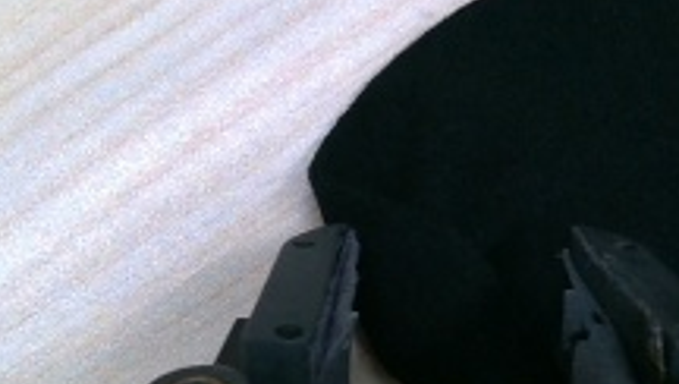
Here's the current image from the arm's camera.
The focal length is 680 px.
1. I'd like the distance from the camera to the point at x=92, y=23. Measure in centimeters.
12.4
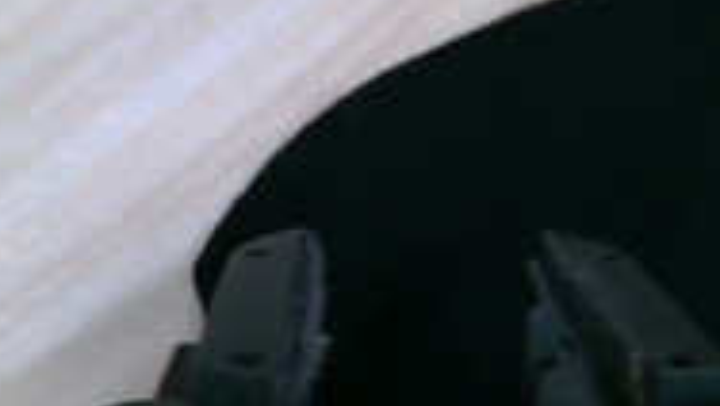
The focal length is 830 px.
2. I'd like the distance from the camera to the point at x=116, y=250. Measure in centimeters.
12.3
